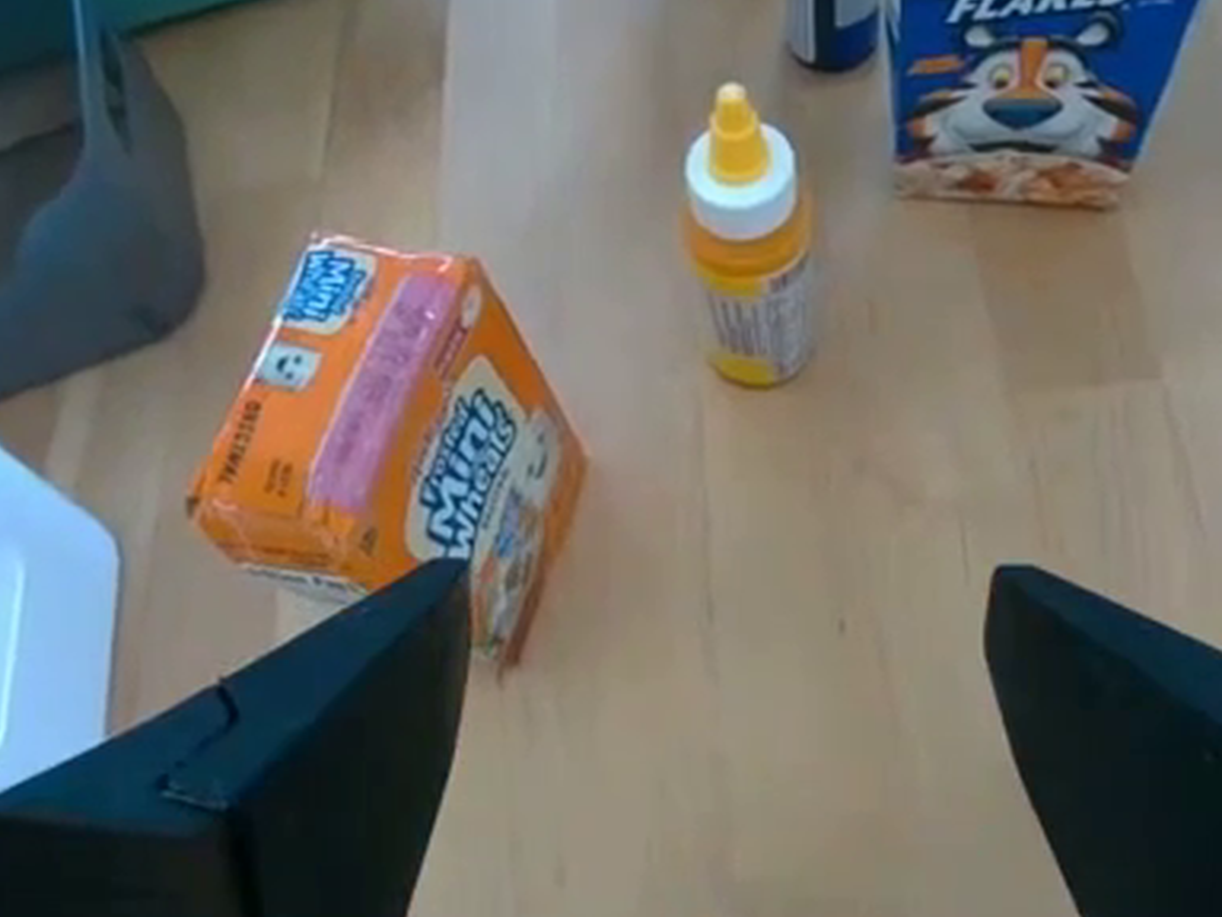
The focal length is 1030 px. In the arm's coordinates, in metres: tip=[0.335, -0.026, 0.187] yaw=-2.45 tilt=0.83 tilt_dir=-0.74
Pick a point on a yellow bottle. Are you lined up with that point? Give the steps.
Yellow bottle: pixel (749, 243)
Going straight down, the gripper lands at: (774, 818)
Error right in the image ≈ 0.004 m
Error up in the image ≈ 0.128 m
Image right, in the arm's axes = (cos(yaw), sin(yaw)) = (cos(-2.45), sin(-2.45)) = (-0.770, -0.638)
Image up, in the arm's axes = (-sin(yaw), cos(yaw)) = (0.638, -0.770)
Move = error right × image right + error up × image up = 0.004 × (-0.770, -0.638) + 0.128 × (0.638, -0.770) = (0.079, -0.101) m
New position = tip + move = (0.335, -0.026) + (0.079, -0.101) = (0.414, -0.127) m
Length of the move = √(0.079² + (-0.101)²) = 0.128 m
Lined up (within 0.02 m)? 0.128 ≥ 0.02, so no
